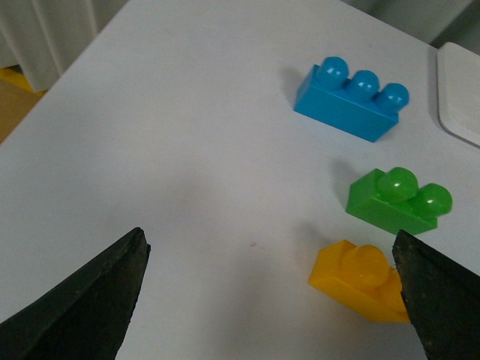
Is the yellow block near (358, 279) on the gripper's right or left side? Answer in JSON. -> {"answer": "right"}
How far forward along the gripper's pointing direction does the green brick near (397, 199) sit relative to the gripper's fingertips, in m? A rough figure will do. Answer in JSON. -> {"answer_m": 0.12}
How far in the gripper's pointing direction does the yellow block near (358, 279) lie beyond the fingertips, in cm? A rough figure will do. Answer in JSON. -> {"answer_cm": 5}
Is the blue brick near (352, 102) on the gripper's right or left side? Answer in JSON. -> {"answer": "right"}
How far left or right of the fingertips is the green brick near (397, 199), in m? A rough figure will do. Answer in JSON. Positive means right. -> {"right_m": 0.11}
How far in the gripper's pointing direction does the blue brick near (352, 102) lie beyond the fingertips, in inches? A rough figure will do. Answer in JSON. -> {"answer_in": 8}
